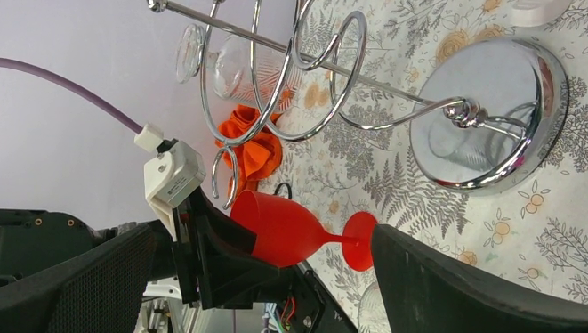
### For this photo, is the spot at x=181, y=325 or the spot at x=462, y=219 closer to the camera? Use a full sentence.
Looking at the spot at x=181, y=325 and the spot at x=462, y=219, the camera sits closer to the spot at x=462, y=219.

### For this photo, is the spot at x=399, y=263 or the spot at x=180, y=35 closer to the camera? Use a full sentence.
Looking at the spot at x=399, y=263 and the spot at x=180, y=35, the camera sits closer to the spot at x=399, y=263.

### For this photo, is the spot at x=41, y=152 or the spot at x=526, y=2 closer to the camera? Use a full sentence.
Looking at the spot at x=41, y=152 and the spot at x=526, y=2, the camera sits closer to the spot at x=526, y=2.

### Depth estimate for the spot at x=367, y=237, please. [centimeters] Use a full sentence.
The distance between the lens and the spot at x=367, y=237 is 47.3 cm.

